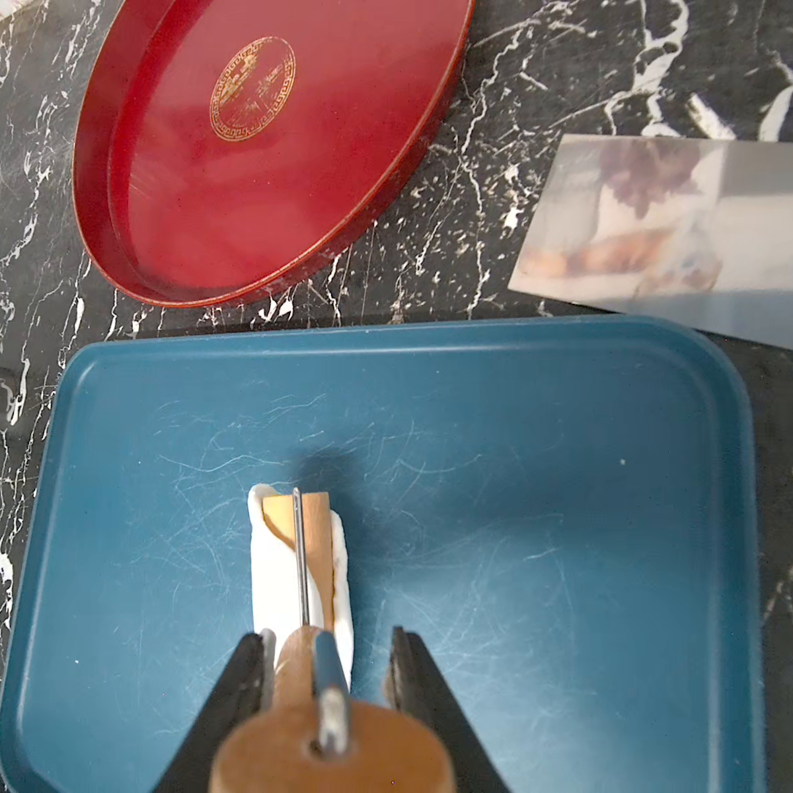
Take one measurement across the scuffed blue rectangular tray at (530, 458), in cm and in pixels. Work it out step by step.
Real size ≈ 38.8 cm
Edges: (26, 554), (756, 554)
Size in pixels = 756 - 26 = 730 px
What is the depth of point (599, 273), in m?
0.186
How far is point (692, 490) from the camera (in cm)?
15.8
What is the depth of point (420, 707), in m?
0.070
